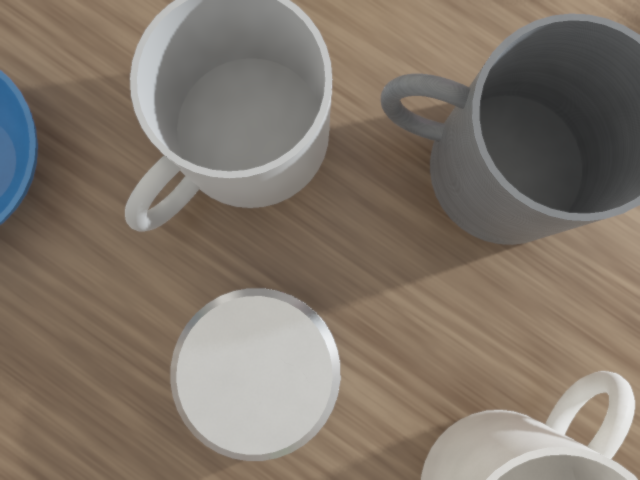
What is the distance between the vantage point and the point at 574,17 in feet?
0.848

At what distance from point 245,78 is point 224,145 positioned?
4.1 cm

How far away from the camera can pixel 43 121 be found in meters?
0.353

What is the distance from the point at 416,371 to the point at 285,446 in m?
0.085

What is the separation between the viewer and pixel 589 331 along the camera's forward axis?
341mm

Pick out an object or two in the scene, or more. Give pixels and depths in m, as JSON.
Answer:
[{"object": "mug", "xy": [229, 104], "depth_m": 0.350}]

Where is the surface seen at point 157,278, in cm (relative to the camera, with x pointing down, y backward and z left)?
(2.1, -34.4, 9.1)

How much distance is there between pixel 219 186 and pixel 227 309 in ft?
0.205

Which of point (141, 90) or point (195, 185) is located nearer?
point (141, 90)

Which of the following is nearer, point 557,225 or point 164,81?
point 557,225

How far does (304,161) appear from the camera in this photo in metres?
0.294

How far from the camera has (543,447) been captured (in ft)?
0.818

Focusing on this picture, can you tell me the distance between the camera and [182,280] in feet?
1.127

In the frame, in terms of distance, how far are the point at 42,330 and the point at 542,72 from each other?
300mm

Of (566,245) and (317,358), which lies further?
(566,245)

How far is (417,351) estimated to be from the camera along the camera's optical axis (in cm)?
34.0

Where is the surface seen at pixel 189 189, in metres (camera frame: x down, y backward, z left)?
(-0.027, -0.325, 0.069)

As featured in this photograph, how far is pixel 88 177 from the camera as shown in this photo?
1.147 ft
